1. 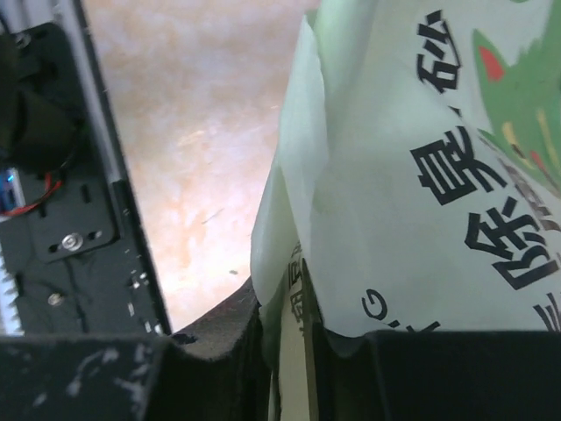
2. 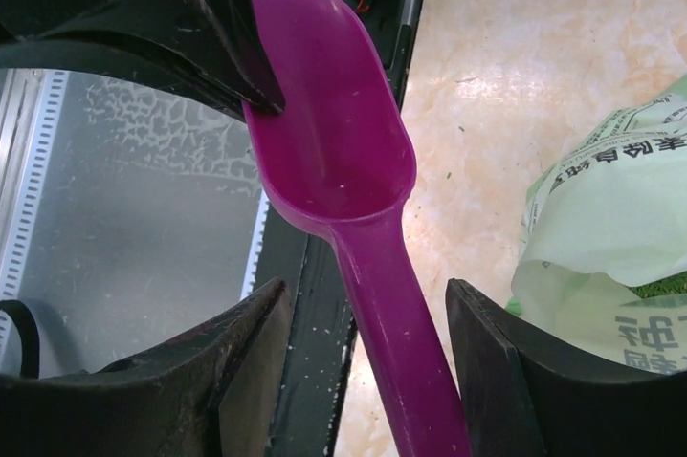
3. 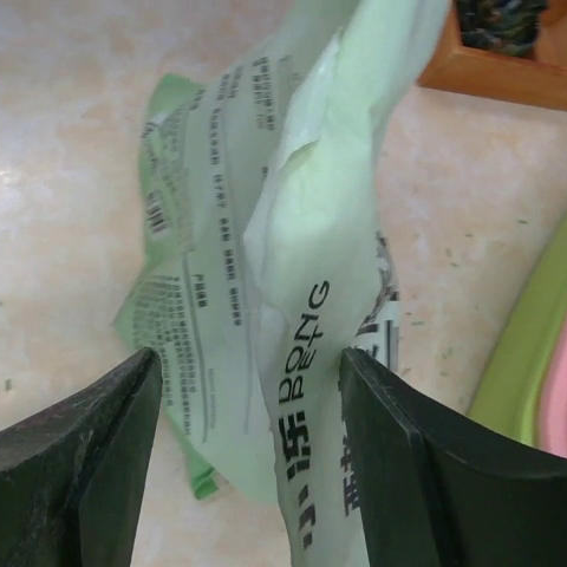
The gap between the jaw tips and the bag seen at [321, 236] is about 4.5 centimeters.
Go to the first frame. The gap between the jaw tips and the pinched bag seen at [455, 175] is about 7.1 centimeters.
